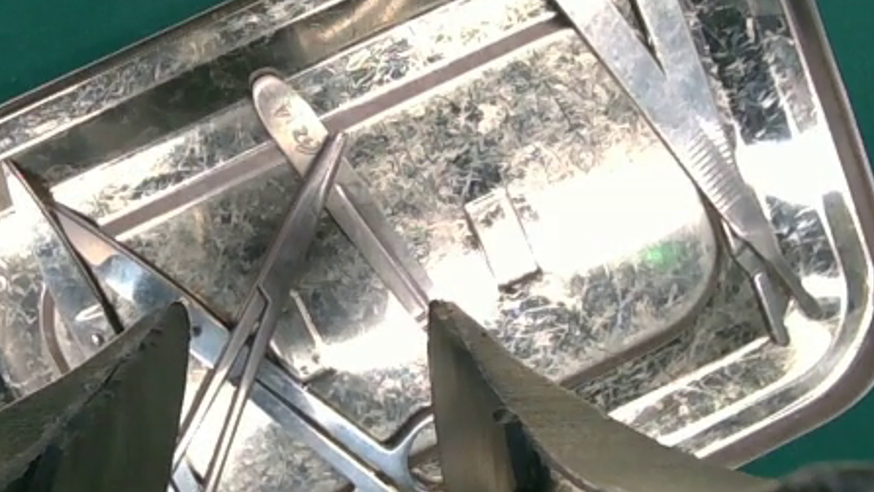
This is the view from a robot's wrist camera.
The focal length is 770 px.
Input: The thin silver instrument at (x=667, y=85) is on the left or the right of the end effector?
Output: right
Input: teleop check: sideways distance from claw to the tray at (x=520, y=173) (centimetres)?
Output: right: 5.1 cm
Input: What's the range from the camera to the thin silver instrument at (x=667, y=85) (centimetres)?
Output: 19.4 cm
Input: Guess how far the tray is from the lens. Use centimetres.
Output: 19.5 cm
